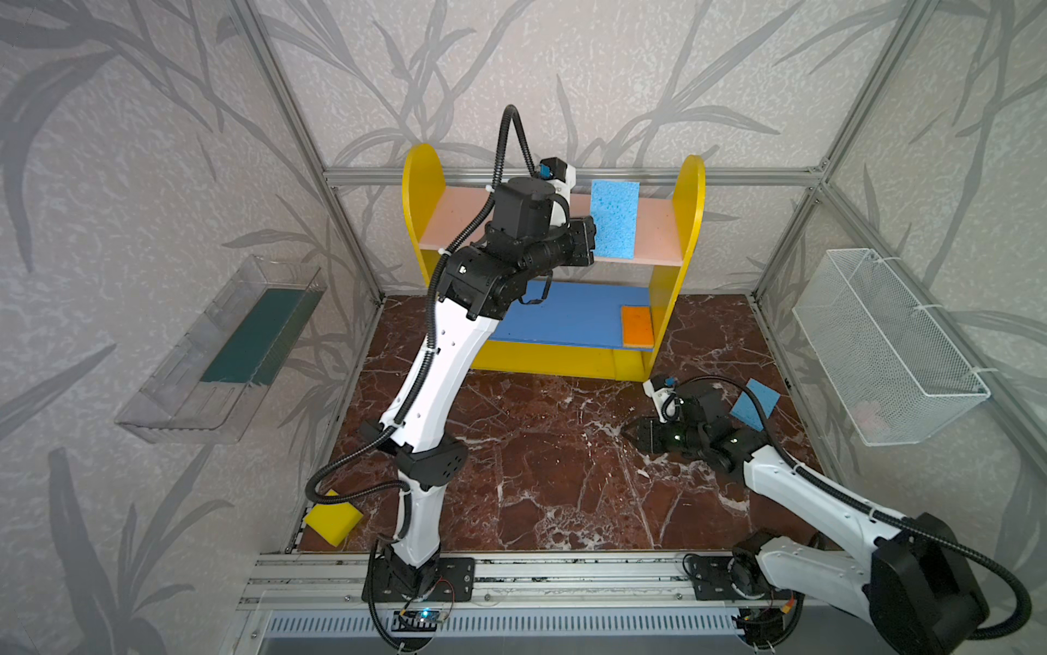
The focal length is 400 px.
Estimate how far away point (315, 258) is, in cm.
97.4
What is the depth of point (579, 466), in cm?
90.1
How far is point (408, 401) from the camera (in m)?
0.464
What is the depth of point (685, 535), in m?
0.809
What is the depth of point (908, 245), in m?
0.774
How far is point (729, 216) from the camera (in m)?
1.084
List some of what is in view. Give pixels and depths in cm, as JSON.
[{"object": "white wire mesh basket", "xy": [905, 379], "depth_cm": 62.6}]
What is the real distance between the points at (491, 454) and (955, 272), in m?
0.938
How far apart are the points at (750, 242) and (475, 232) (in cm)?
94.6
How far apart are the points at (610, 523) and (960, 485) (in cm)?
59.7
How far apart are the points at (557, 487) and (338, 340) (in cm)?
70.1
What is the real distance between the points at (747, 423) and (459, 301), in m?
0.809
